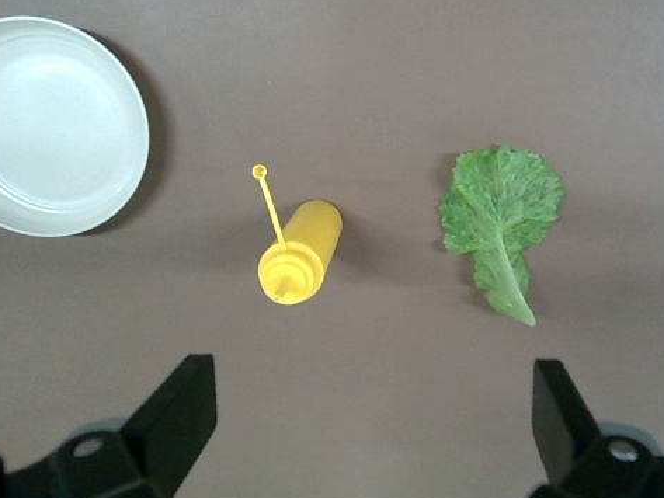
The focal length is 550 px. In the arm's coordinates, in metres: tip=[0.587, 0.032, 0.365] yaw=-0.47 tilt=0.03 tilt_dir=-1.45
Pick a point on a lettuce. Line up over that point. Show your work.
Lettuce: at (501, 206)
Where the gripper would land: (392, 180)
Gap right in the image ≈ 0.102 m
Gap up in the image ≈ -0.024 m
Image right, in the arm's axes = (cos(yaw), sin(yaw)) = (cos(-0.47), sin(-0.47)) = (0.892, -0.453)
Image up, in the arm's axes = (-sin(yaw), cos(yaw)) = (0.453, 0.892)
Move = gap right × image right + gap up × image up = 0.102 × (0.892, -0.453) + (-0.024) × (0.453, 0.892) = (0.080, -0.068) m
Goal = tip + move = (0.587, 0.032) + (0.080, -0.068) = (0.667, -0.036) m
Length of the move = √(0.080² + (-0.068)²) = 0.105 m
Lined up already (within 0.02 m)? 0.105 ≥ 0.02, so no
